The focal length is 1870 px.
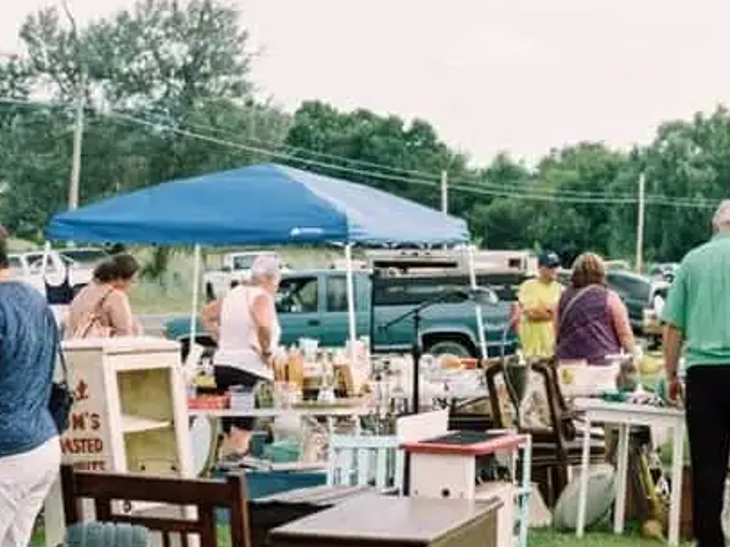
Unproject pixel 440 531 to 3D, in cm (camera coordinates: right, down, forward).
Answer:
(25, 87, 630)

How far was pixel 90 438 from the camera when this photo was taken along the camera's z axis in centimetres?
720

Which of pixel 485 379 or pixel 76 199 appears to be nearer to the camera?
pixel 485 379

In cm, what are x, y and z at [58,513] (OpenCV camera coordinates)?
(-125, 98, 759)

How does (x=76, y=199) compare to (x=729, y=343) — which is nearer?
(x=729, y=343)

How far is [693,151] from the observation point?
259 ft

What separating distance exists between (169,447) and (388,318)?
15344 mm

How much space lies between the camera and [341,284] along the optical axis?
22.4 m

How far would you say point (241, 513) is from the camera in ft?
15.9

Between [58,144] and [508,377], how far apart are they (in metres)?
37.1

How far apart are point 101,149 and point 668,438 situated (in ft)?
113

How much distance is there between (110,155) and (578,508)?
36.6 meters

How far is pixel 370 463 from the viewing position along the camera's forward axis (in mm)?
9127

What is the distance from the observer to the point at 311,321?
21.8 m

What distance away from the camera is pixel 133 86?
4690cm

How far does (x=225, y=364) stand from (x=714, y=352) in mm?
3189

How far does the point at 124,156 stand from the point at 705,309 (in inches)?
1481

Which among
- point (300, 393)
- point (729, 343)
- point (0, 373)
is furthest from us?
point (300, 393)

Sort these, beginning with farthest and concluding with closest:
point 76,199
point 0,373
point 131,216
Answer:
point 76,199, point 131,216, point 0,373

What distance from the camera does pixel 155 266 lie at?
128 ft

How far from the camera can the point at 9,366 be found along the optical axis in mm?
5373

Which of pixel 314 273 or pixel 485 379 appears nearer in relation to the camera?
pixel 485 379

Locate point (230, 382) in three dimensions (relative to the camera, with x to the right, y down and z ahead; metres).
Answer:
(-0.78, 0.63, 10.78)
